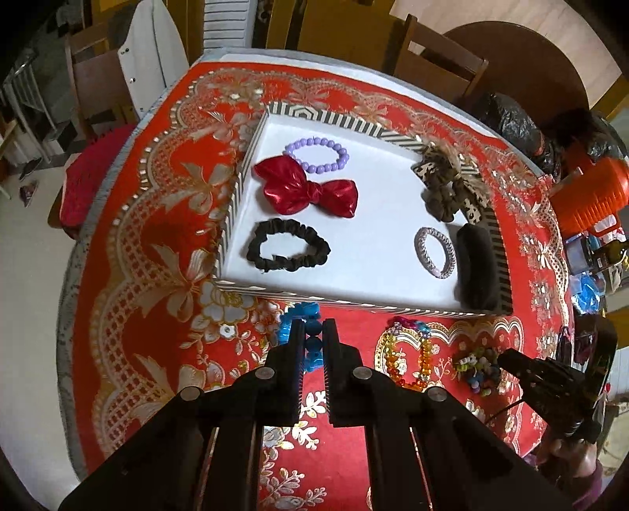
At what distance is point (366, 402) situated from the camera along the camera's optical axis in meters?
0.070

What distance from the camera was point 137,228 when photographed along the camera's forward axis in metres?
0.194

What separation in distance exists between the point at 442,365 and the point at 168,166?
38.0cm

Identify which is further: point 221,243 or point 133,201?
point 133,201

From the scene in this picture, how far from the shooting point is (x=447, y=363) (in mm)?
222

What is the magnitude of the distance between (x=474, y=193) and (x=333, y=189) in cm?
21.1

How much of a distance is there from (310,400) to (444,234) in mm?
248

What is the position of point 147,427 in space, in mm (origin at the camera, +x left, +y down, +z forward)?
(51, 49, 47)

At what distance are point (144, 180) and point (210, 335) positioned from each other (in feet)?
0.626

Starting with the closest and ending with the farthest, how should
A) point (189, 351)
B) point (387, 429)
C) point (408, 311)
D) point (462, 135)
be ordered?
point (387, 429), point (189, 351), point (408, 311), point (462, 135)

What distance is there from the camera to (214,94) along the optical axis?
0.926 ft

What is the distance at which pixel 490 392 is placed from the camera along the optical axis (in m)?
0.213

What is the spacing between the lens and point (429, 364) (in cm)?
21.7

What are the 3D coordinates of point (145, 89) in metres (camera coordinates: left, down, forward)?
(0.554, -0.571, 0.480)

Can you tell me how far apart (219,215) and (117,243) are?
0.380 feet

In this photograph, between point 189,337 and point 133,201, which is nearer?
point 189,337

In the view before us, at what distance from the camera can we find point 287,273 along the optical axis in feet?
0.701

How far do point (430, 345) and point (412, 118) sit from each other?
1.286ft

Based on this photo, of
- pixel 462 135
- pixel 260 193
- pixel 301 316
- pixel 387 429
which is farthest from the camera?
pixel 462 135

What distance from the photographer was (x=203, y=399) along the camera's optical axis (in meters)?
0.065

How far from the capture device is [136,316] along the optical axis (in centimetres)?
16.9

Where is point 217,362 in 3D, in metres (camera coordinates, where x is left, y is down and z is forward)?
(0.080, 0.081, 0.177)

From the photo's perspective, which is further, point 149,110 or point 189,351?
point 149,110
